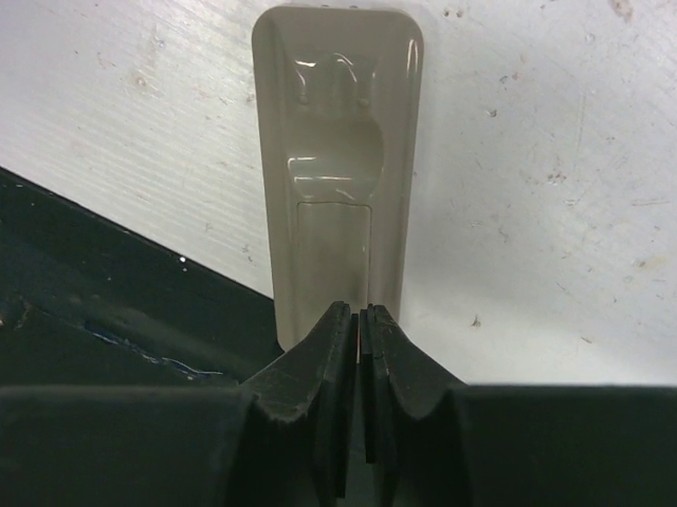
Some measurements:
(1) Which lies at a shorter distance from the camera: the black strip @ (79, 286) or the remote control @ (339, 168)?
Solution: the remote control
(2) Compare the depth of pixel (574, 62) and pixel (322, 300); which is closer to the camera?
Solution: pixel (574, 62)
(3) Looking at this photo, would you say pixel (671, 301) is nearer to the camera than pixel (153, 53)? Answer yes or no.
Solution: no
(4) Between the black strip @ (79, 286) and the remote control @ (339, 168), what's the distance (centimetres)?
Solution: 13.4 cm
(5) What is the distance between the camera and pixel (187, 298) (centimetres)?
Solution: 20.4 cm
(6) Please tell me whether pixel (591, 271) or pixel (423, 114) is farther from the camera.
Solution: pixel (591, 271)
